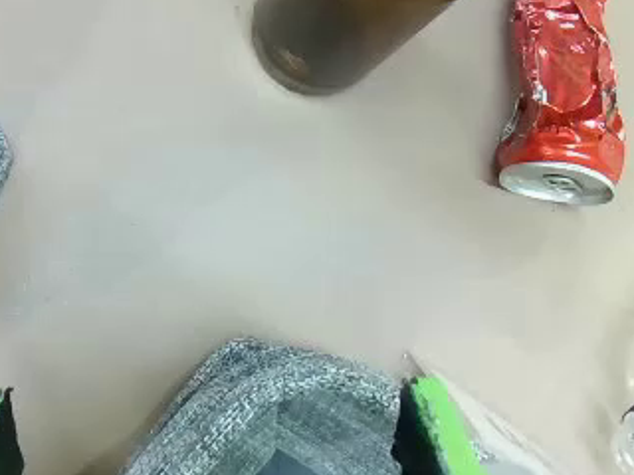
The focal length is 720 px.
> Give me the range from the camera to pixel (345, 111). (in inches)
11.4in
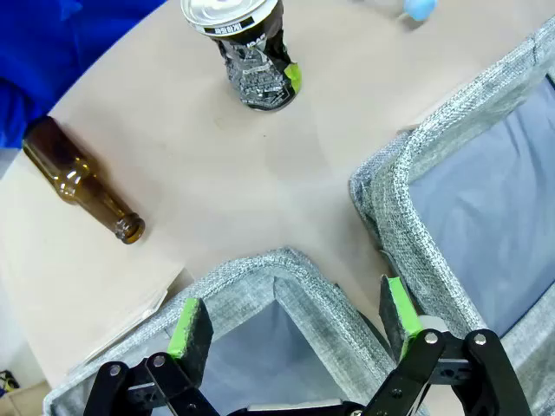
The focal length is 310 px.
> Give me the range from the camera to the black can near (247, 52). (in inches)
6.8in
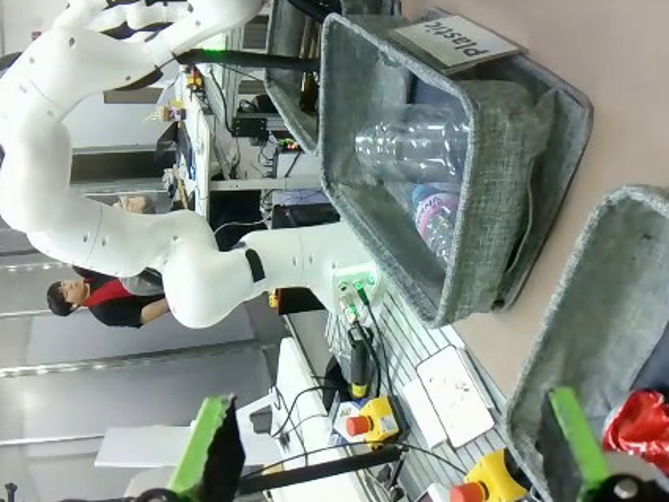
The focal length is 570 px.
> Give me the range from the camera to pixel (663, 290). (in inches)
13.3in
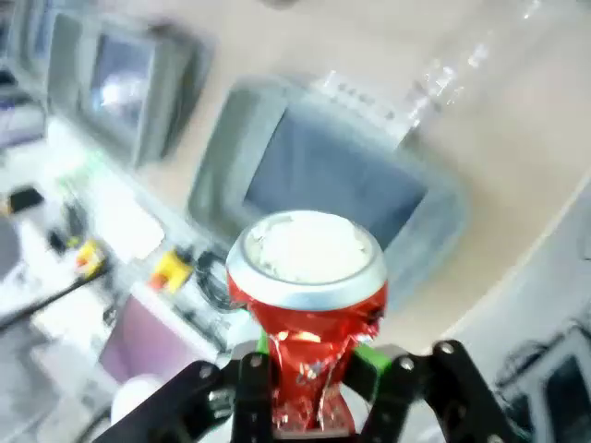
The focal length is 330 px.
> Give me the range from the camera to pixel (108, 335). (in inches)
34.3in
